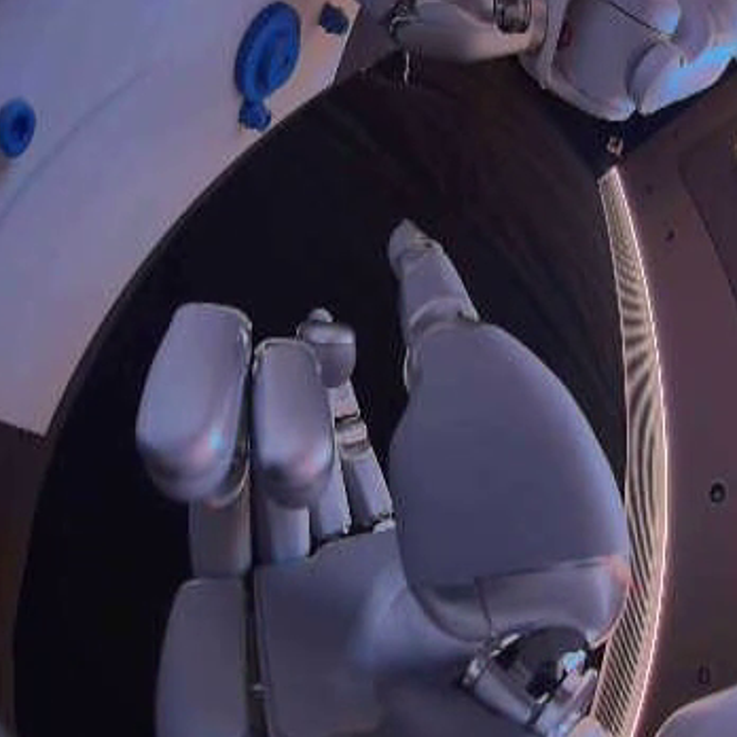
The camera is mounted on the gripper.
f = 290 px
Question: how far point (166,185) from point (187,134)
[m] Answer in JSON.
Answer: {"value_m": 0.030}

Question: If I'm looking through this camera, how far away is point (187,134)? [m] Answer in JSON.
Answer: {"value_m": 0.140}

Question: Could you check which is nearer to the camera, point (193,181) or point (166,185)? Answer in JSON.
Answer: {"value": "point (166,185)"}

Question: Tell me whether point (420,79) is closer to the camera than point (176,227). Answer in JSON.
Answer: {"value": false}

